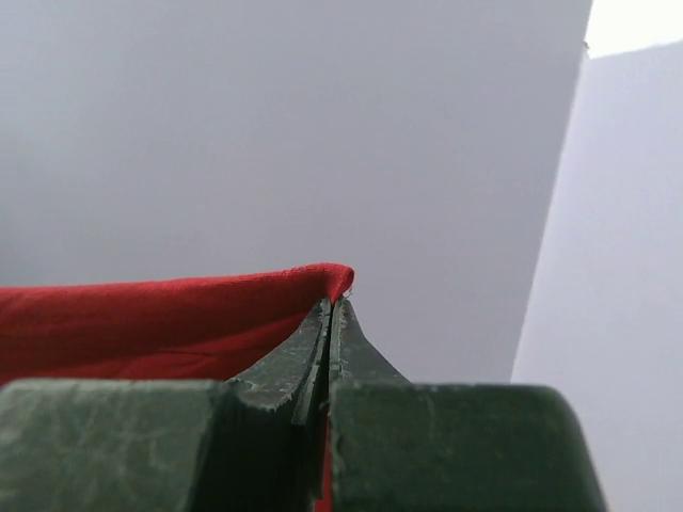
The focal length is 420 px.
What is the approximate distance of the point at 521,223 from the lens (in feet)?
2.132

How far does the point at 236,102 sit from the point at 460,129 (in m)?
0.318

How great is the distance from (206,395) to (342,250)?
25.28 inches

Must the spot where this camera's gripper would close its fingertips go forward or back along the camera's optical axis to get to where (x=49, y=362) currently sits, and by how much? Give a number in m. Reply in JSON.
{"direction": "forward", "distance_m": 0.021}

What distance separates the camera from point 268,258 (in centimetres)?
68.3

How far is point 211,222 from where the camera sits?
2.160 feet

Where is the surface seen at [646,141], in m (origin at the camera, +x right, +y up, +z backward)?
(0.332, 0.126, -0.465)

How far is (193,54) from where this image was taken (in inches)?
22.21

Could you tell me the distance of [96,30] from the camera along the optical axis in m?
0.562

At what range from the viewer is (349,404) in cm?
3.3

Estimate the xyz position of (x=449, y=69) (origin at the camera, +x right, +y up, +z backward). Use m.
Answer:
(0.136, 0.250, -0.567)

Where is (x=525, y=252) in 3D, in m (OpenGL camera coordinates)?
(0.281, 0.002, -0.670)

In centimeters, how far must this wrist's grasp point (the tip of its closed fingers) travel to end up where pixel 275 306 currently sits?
2.2

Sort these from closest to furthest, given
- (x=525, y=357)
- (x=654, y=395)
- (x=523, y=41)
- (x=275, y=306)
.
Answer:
(x=275, y=306), (x=654, y=395), (x=523, y=41), (x=525, y=357)

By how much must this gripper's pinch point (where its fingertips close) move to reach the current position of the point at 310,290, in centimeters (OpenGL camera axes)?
(-0.9, 0.5, 0.0)

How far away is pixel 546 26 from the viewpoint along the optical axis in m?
0.549

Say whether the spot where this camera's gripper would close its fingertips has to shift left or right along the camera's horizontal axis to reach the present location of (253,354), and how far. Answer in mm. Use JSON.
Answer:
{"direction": "left", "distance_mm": 32}

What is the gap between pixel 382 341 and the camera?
29.77 inches

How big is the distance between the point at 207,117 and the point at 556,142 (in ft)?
1.647

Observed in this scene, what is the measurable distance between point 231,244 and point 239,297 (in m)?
0.543

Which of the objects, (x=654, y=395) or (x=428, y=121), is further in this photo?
(x=428, y=121)

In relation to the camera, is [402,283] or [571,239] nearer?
[571,239]

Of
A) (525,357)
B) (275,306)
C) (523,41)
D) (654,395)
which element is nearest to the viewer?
(275,306)

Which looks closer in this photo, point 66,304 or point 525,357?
point 66,304

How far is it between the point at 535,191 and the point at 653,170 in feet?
0.606

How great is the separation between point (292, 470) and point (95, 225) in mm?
737

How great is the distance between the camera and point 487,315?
724 millimetres
